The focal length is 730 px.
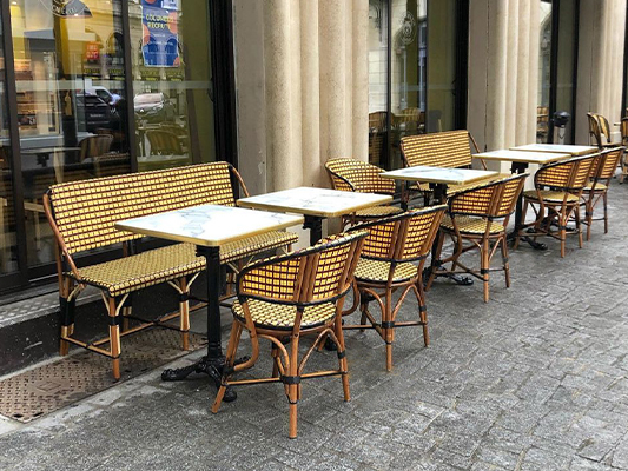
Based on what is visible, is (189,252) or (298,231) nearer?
(189,252)

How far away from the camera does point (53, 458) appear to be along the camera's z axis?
3517 millimetres

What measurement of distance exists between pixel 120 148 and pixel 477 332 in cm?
312

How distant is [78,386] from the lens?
4.42 metres

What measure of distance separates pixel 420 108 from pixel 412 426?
6.70m

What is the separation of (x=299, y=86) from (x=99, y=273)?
296 centimetres

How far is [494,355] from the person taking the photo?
481cm

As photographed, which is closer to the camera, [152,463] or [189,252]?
[152,463]

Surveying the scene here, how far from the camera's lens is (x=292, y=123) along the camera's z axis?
22.1 ft

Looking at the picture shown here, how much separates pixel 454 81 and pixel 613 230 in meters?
3.13

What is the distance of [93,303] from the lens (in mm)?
5045

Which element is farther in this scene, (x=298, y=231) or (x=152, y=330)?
(x=298, y=231)

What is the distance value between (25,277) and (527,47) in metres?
7.98

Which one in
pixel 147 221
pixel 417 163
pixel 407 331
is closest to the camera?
pixel 147 221

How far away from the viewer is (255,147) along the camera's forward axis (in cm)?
671

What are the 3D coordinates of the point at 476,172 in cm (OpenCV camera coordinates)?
(149, -58, 671)

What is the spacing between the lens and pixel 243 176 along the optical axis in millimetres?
6807

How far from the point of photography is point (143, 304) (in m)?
5.44

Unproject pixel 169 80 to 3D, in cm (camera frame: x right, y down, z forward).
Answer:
(-125, -133, 631)

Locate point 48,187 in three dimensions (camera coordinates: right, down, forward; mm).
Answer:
(-1822, -328, 5039)

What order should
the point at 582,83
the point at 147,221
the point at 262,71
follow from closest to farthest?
1. the point at 147,221
2. the point at 262,71
3. the point at 582,83

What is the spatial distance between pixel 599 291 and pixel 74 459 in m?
4.61

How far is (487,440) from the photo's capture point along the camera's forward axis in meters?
3.62
